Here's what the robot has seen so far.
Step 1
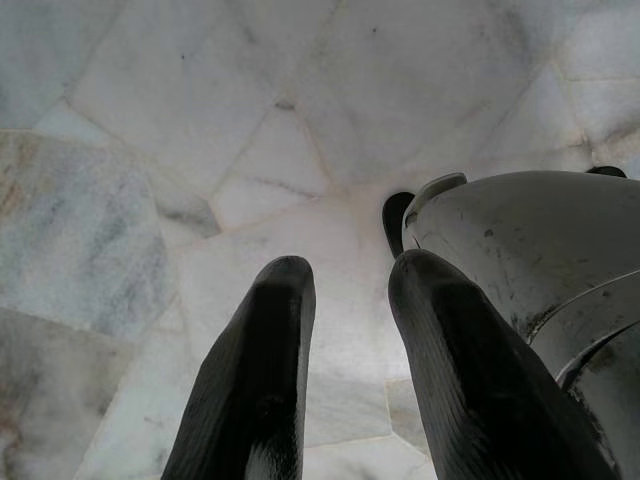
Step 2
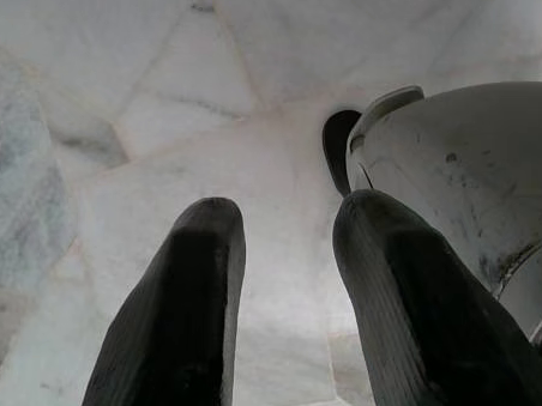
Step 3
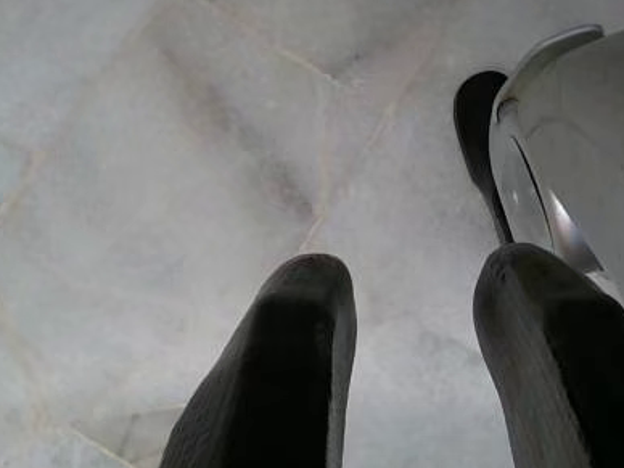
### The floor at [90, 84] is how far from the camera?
About 67.9 cm.

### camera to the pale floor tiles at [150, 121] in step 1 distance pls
I'd estimate 67.9 cm.

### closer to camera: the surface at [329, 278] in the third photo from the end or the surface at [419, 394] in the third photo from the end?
Pretty sure it's the surface at [419, 394] in the third photo from the end.

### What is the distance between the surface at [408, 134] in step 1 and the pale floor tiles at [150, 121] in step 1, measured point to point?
It comes to 42.1 cm.

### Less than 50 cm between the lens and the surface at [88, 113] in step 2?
no

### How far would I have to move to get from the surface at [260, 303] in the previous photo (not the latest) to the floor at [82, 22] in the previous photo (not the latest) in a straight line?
I get 45.2 cm.

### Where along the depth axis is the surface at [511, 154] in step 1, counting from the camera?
The surface at [511, 154] in step 1 sits about 61.4 cm away.

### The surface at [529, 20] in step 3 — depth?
Estimated at 59.4 cm.

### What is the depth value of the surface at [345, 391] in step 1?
I'd say 67.5 cm.

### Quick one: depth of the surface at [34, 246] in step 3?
That's 71.3 cm.

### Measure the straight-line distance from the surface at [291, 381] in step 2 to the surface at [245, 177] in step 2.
Close to 29.1 cm.

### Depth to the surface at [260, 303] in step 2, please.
That's 68.2 cm.

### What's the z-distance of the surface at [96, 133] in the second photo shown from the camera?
Maybe 66.4 cm.

